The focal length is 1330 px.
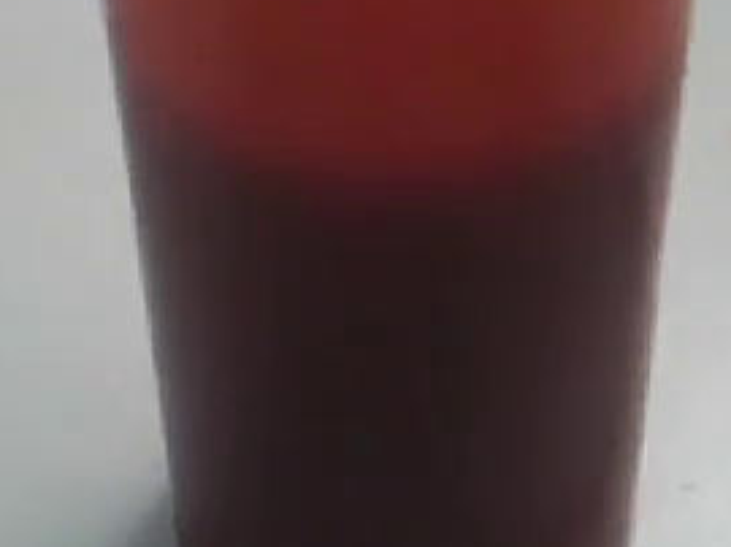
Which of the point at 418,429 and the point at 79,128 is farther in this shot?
the point at 79,128

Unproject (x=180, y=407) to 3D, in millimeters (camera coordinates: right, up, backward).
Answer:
(-24, -17, -178)

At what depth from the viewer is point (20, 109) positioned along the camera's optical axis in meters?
0.313

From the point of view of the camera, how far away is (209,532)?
187 mm

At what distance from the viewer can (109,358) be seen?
0.247 meters

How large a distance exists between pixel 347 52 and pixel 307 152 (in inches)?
0.51

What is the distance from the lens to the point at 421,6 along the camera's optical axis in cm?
12.3

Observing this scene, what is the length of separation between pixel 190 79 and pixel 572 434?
6.7cm

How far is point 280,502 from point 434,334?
36mm

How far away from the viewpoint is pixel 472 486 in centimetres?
16.5

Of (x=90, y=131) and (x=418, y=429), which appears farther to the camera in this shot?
(x=90, y=131)

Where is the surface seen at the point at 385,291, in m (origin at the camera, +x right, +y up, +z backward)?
(0.002, -0.002, -0.145)

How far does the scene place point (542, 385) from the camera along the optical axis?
16.0 cm

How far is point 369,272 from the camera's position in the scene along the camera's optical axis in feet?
0.470

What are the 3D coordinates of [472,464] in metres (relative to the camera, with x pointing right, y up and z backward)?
(0.013, -0.022, -0.162)

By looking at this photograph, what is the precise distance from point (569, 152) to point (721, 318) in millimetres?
121

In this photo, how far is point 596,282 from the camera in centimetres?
15.6

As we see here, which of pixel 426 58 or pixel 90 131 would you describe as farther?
pixel 90 131

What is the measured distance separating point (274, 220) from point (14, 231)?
0.485 ft

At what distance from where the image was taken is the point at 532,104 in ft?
0.435

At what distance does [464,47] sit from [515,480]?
6.2cm
